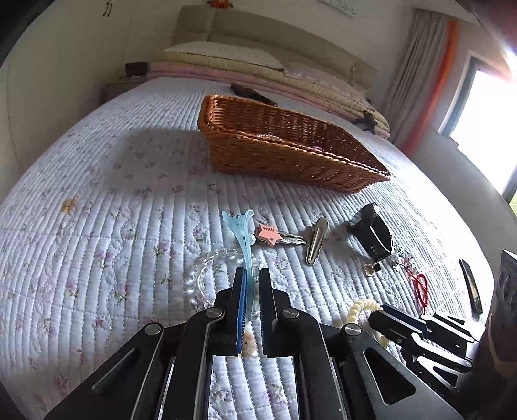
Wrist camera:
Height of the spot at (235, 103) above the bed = 5.6 centimeters
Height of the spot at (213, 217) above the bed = 0.0 centimeters
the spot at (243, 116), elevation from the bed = 3.7 centimeters
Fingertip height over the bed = 2.0 centimeters
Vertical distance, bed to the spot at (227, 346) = 5.3 centimeters
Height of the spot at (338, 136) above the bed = 5.1 centimeters
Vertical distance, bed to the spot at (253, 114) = 4.4 centimeters
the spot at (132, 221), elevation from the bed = 0.0 centimeters
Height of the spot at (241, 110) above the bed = 4.7 centimeters
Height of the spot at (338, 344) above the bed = 6.6 centimeters
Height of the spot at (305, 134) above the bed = 3.2 centimeters
